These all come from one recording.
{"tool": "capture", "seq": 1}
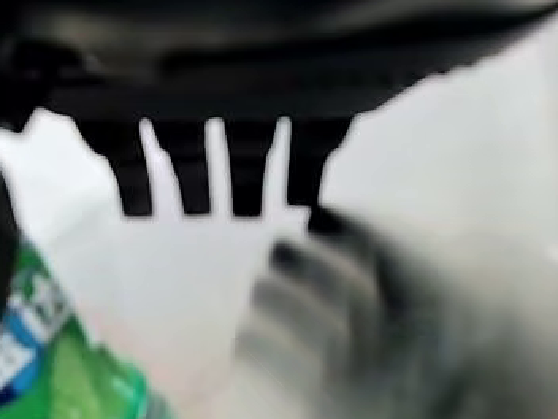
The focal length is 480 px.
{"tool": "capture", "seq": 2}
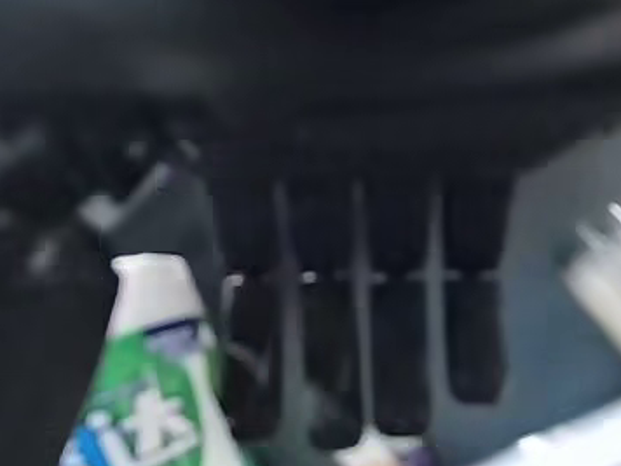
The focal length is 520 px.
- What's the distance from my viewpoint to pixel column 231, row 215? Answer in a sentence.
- Looking through the camera, pixel column 231, row 215 is about 112 mm away.
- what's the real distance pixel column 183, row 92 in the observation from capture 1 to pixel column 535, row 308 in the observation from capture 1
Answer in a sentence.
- A straight line from pixel column 183, row 92 in the observation from capture 1 to pixel column 535, row 308 in the observation from capture 1 would be 181 mm long.
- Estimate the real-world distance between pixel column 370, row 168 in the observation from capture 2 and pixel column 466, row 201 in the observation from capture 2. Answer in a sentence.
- The distance separating pixel column 370, row 168 in the observation from capture 2 and pixel column 466, row 201 in the observation from capture 2 is roughly 31 mm.
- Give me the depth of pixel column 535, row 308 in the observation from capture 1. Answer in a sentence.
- The camera sees pixel column 535, row 308 in the observation from capture 1 at a depth of 199 mm.
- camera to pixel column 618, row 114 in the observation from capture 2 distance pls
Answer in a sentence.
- Along the camera's viewing axis, pixel column 618, row 114 in the observation from capture 2 is 60 mm out.
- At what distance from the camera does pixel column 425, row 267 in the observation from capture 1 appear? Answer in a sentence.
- The range from the camera to pixel column 425, row 267 in the observation from capture 1 is 205 mm.
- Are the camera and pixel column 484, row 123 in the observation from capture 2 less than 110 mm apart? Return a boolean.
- true
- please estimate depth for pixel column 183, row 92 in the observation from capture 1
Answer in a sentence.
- The camera is separated from pixel column 183, row 92 in the observation from capture 1 by 70 mm.
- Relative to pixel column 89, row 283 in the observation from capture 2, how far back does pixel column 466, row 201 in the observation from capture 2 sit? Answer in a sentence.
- Measured from the camera, pixel column 466, row 201 in the observation from capture 2 sits behind pixel column 89, row 283 in the observation from capture 2 by 33 mm.
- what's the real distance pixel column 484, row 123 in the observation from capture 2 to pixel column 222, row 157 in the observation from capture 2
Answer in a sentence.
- The 3D distance between pixel column 484, row 123 in the observation from capture 2 and pixel column 222, row 157 in the observation from capture 2 comes to 35 mm.
